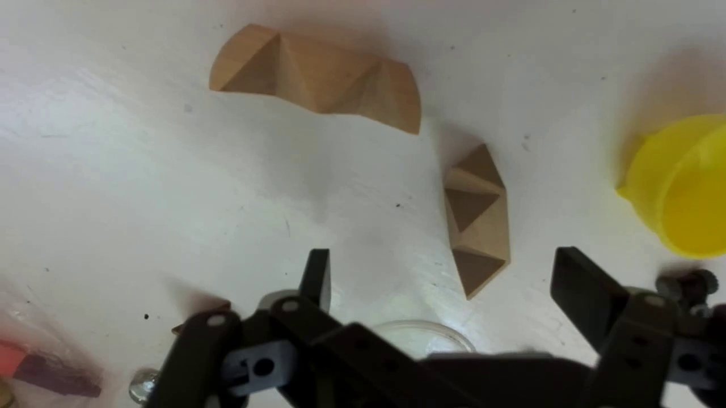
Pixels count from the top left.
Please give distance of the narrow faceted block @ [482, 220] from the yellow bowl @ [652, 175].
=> around 6.9 cm
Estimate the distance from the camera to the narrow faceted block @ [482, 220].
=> around 16.1 cm
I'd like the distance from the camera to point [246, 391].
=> around 11.3 cm
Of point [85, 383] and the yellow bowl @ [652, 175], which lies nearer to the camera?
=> the yellow bowl @ [652, 175]
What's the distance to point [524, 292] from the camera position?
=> around 20.7 cm
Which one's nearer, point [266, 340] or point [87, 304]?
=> point [266, 340]
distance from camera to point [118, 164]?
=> around 16.5 cm
